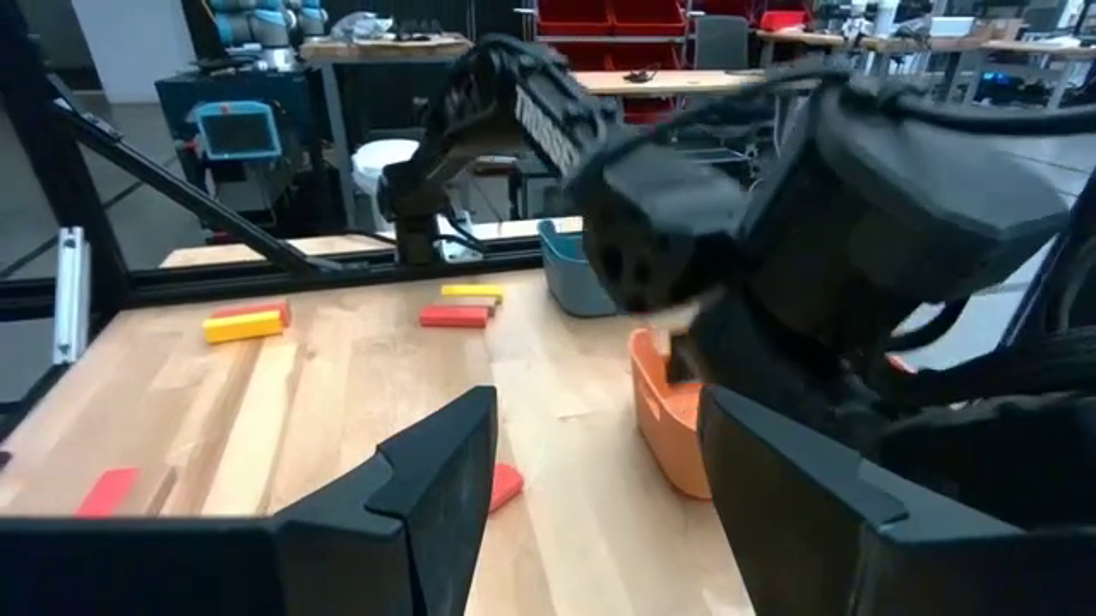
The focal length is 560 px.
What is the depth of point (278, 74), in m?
2.331
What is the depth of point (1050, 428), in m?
0.145
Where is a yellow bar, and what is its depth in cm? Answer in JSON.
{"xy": [249, 325], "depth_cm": 59.4}
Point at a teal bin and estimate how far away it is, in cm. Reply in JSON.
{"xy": [576, 290], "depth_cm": 62.7}
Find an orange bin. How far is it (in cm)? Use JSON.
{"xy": [675, 435], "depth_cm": 38.5}
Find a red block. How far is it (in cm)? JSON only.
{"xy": [439, 315], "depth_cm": 62.5}
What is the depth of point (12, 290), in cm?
65.4
